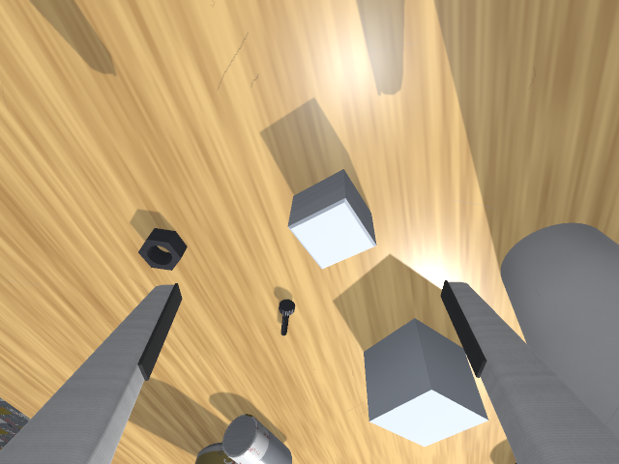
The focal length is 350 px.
Operator: Suppose you drive the end effector forward by 2.2 inches. Would you still come up short of the battery? True or false?
Robot: false
Operator: In the left-right direction, how far is the nut from the fingers in inches?
Robot: 3.2 inches to the left
Operator: Determine whether the cube at (421, 386) or the block at (332, 220) is closer to the gripper's fingertip.
Robot: the block
Operator: After a 1 inch push forward along its pointing axis, is the end effector still shy of the nut? True or false?
Robot: true
Operator: how far is the bolt away from the gripper tips
[inches]
Robot: 3.1 inches
Operator: How far forward, along the gripper's axis, is point (449, 239) from the tips of the jaws in inches?
Robot: 2.0 inches
Operator: How far ahead of the fingertips is point (10, 285), measured along the gripper's pointing direction in inches?
Robot: 2.6 inches
